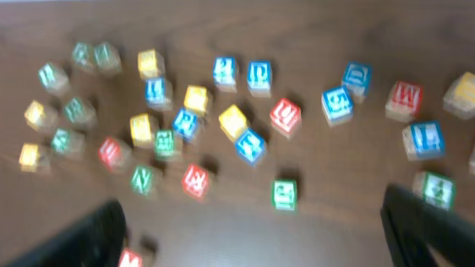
Tell me the sideways offset of the red-lettered block at (285, 115) relative to the end effector.

The side offset from the fingertips to the red-lettered block at (285, 115) works out to 5.2 centimeters right.

remaining gripper advance to the blue-lettered block at (249, 143)?

The blue-lettered block at (249, 143) lies ahead of the gripper tips, along the gripper axis, by 23.6 centimeters.

How far in front of the tool tip does the cube at (467, 96) sit along the gripper's pointing direction, ignoring sideways offset?

Ignoring sideways offset, the cube at (467, 96) is ahead of the fingertips along the gripper's axis by 22.3 centimeters.

how far do I still have to push forward to be even with the red-lettered block at (285, 115)

In the gripper's forward direction, the gap from the tips to the red-lettered block at (285, 115) measures 25.2 centimeters.

